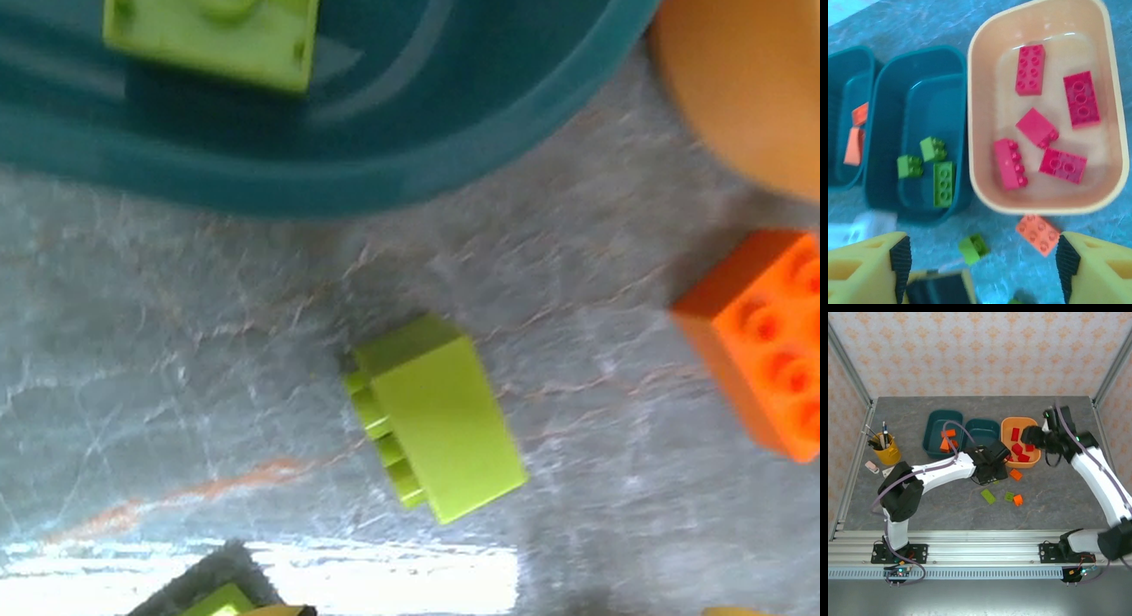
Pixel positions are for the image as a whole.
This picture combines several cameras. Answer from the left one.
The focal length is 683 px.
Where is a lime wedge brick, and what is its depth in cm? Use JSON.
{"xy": [433, 419], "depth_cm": 12.2}
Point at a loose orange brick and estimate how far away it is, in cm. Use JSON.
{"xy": [786, 344], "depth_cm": 15.7}
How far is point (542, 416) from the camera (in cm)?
16.3
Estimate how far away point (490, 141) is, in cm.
7.9
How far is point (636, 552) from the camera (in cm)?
18.1
